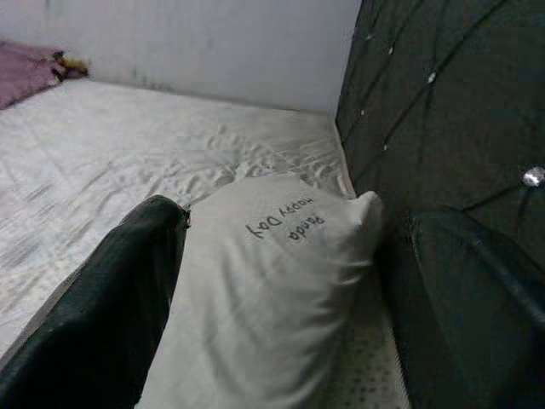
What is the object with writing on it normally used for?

It is a pillow, normally used to support the head while resting or sleeping.

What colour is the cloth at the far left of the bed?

The cloth is a dull purple.

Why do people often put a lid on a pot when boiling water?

A lid keeps the heat in so the water boils faster.

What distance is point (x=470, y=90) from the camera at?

The depth is 428 mm.

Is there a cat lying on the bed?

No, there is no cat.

